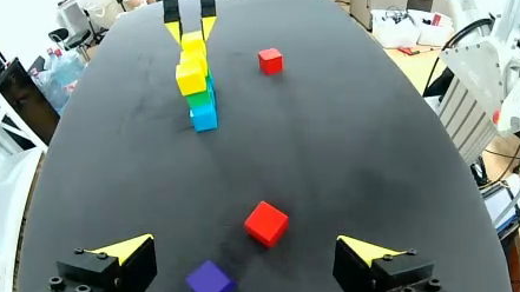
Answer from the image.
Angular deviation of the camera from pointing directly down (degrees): 37
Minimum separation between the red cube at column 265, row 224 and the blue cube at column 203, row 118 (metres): 0.14
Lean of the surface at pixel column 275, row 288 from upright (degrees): 90
